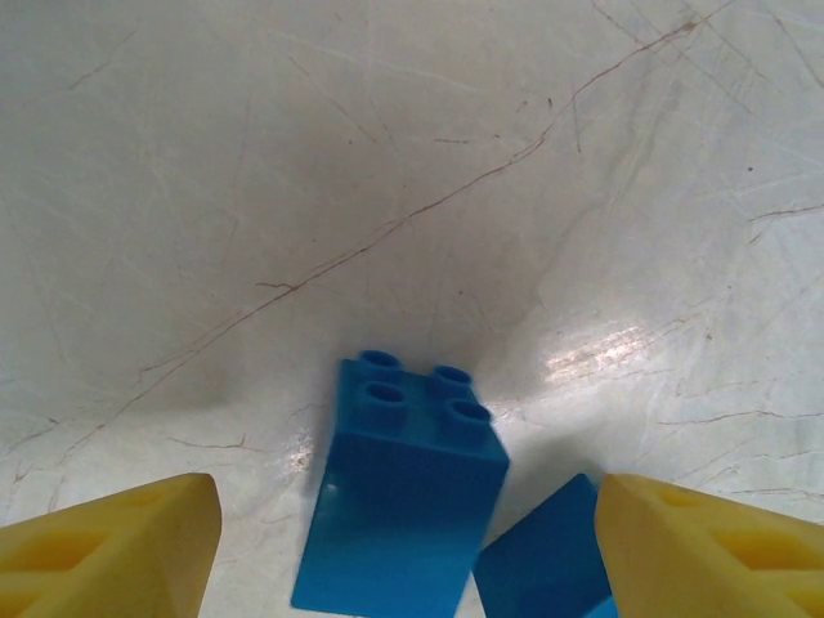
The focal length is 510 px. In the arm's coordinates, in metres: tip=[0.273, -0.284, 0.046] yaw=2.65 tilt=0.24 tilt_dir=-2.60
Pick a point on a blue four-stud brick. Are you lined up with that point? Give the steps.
Blue four-stud brick: at (412, 478)
Going straight down, the gripper lands at: (408, 501)
Offset right in the image ≈ 0.000 m
Offset up in the image ≈ 0.007 m
Image right, in the arm's axes = (cos(yaw), sin(yaw)) = (cos(2.65), sin(2.65)) = (-0.882, 0.472)
Image up, in the arm's axes = (-sin(yaw), cos(yaw)) = (-0.472, -0.882)
Move = offset right · image right + offset up · image up = 0.000 · (-0.882, 0.472) + 0.007 · (-0.472, -0.882) = (-0.003, -0.006) m
Goal = tip + move = (0.273, -0.284) + (-0.003, -0.006) = (0.270, -0.290) m
Length of the move = √((-0.003)² + (-0.006)²) = 0.007 m
Lined up (within 0.02 m)? 0.007 < 0.02, so yes
